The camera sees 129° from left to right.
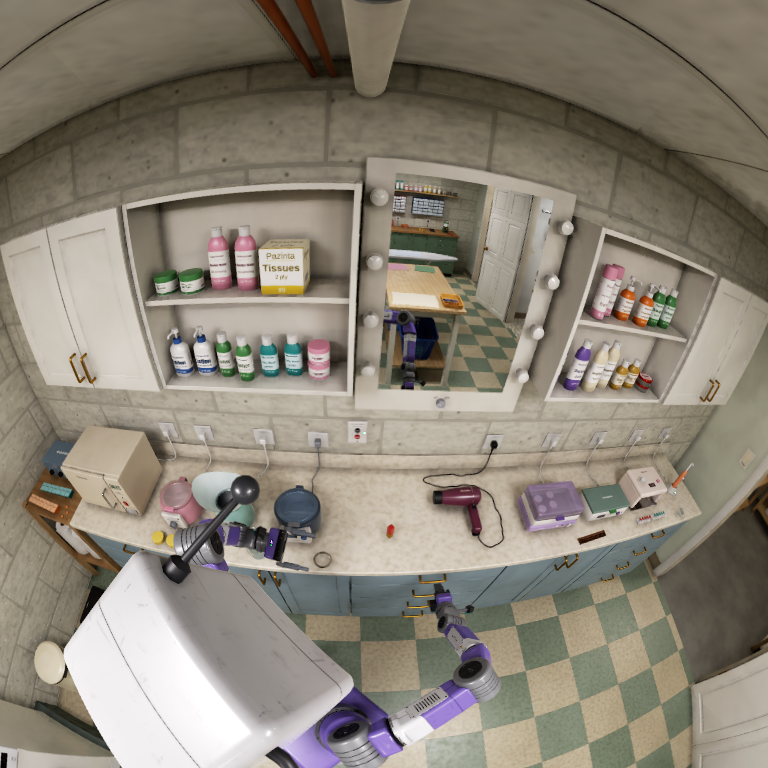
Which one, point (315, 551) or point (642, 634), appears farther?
point (642, 634)

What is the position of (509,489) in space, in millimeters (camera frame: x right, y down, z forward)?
(568, 477, 1423)

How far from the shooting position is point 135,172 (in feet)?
2.31

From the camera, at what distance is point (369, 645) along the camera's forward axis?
147.4 centimetres

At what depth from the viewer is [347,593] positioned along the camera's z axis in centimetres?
128.8

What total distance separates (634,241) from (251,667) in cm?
115.6

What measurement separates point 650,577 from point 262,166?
127.51 inches

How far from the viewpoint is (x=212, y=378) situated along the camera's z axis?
1.01 meters

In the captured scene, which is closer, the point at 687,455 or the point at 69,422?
the point at 69,422

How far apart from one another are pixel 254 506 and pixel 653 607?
2.68 meters

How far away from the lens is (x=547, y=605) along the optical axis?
5.435ft

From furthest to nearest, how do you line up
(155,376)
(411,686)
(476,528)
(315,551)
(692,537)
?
(692,537), (411,686), (476,528), (315,551), (155,376)

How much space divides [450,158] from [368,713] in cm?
154.1

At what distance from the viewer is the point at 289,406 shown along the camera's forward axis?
1.27 metres

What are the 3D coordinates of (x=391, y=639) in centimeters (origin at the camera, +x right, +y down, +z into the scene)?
(4.1, 140.5, 151.1)

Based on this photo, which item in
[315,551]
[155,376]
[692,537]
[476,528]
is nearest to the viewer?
[155,376]

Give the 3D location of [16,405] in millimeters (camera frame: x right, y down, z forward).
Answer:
(-1883, 110, 1010)

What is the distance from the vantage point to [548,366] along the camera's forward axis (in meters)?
1.05

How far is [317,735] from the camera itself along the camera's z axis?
528mm

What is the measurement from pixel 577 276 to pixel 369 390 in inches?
30.97

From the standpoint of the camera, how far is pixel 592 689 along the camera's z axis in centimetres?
114.3

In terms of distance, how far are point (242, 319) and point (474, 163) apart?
2.790 feet
